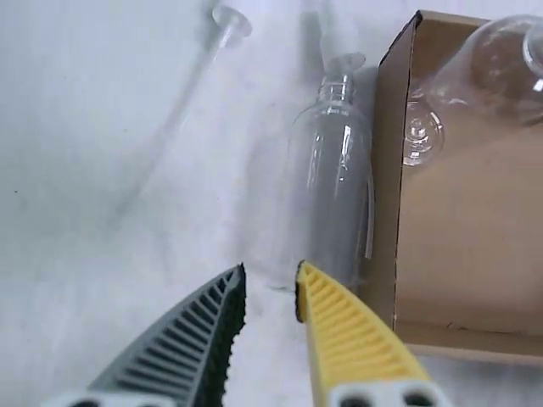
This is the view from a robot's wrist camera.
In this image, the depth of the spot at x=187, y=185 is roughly 0.21 metres.
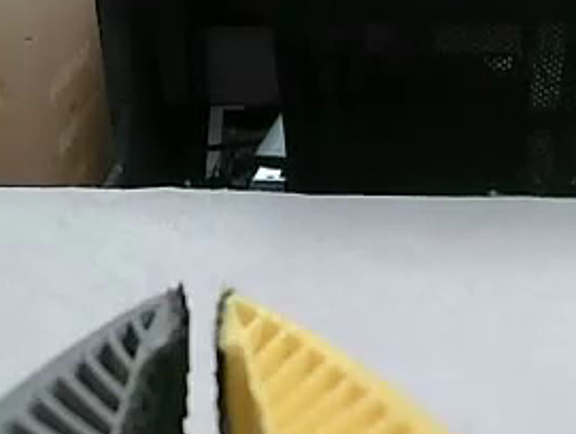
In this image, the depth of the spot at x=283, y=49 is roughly 0.69 metres.
